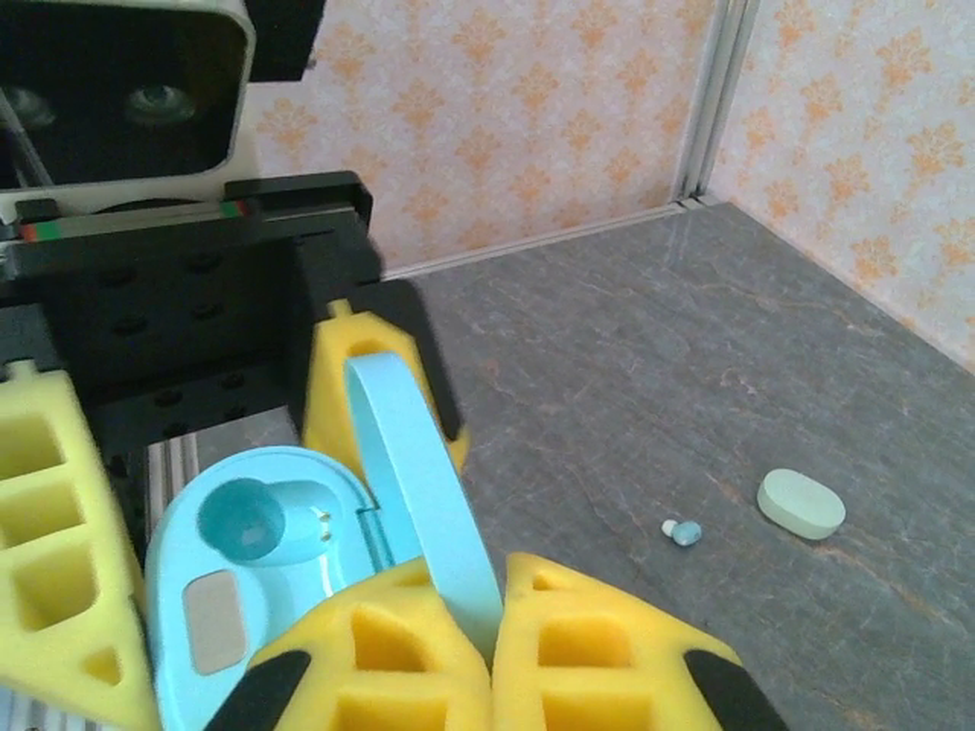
Q: Hey, the gripper's getting a bit close to the pale oval case @ (x=802, y=503) — which way should it scoot sideways to line up?
A: right
Q: Name the horizontal side of the raised lid, as seen in the picture, where the gripper is.
A: right
Q: Relative to the camera, is the pale oval case @ (x=802, y=503) closer or farther than the raised lid?
A: farther
